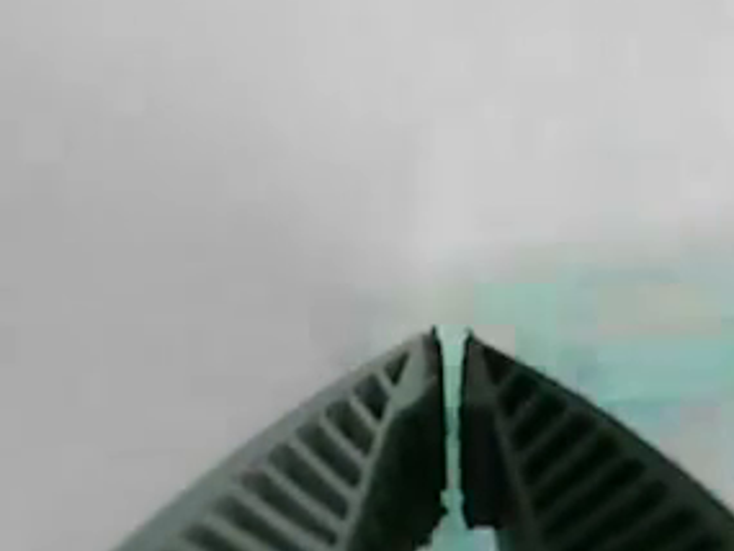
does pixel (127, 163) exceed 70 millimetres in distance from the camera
Yes
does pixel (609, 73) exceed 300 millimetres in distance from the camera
No
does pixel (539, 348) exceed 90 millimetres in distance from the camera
Yes
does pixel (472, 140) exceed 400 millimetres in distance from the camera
No
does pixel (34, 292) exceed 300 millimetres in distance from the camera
No
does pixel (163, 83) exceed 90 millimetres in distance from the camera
Yes
